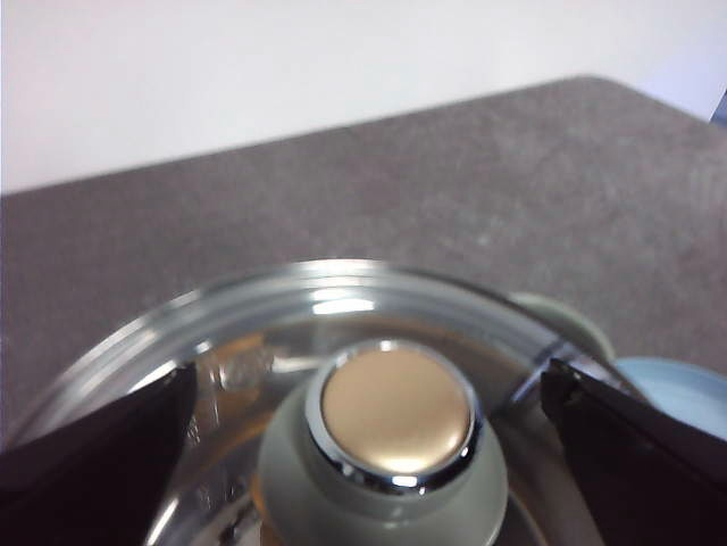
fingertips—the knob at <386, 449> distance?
0.7 inches
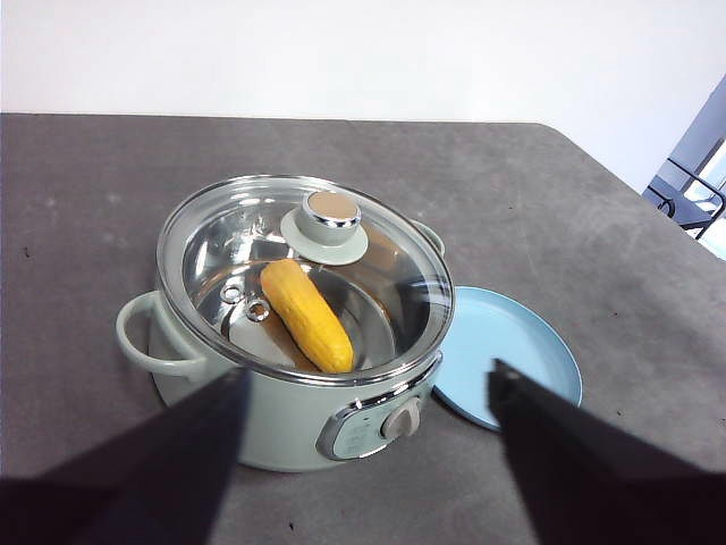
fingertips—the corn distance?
12.9 inches
